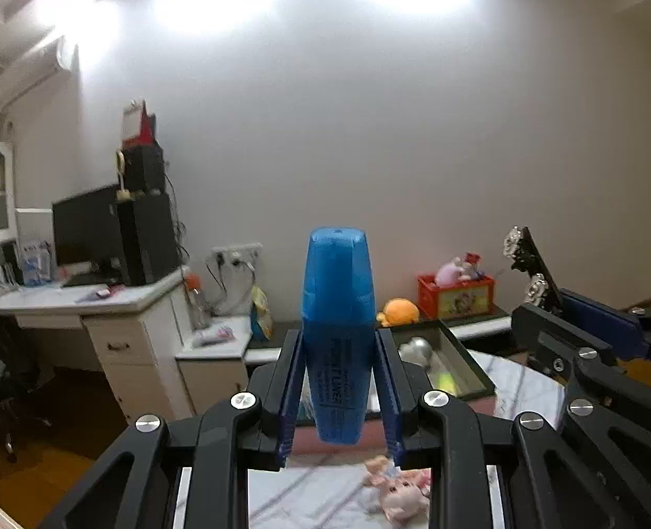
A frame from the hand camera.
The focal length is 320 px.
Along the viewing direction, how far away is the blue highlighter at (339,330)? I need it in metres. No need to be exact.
0.10 metres
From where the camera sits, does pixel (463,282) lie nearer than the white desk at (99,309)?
no
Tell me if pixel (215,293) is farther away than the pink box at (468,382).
yes
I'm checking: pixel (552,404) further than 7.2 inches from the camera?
yes
